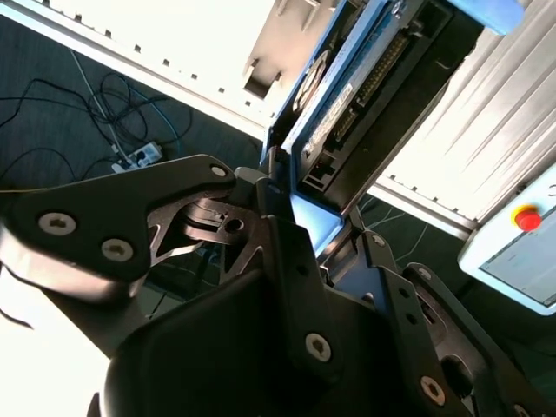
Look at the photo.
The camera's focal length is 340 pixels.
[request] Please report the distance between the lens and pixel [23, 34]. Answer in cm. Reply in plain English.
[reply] Roughly 121.0 centimetres.
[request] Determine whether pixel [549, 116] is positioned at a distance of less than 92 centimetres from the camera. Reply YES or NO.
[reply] YES
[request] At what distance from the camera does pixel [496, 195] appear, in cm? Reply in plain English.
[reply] Depth: 51.9 centimetres.
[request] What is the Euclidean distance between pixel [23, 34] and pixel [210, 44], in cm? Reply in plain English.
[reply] About 119.6 centimetres apart.
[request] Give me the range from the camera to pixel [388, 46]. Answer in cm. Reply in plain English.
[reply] Roughly 11.2 centimetres from the viewpoint.
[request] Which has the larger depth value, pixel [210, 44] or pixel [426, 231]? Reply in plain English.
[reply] Pixel [426, 231] is deeper.
